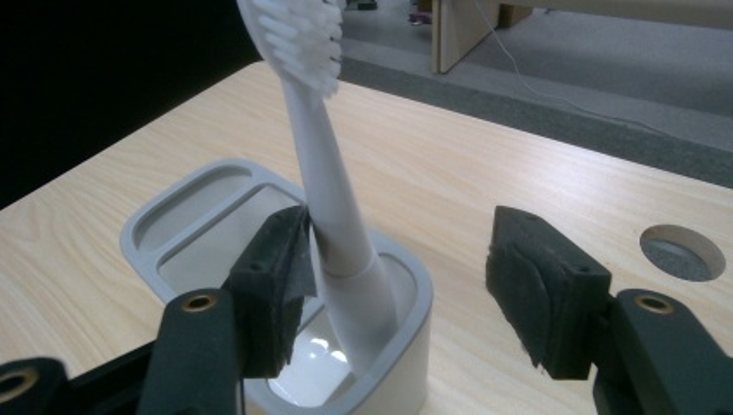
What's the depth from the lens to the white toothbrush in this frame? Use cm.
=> 8
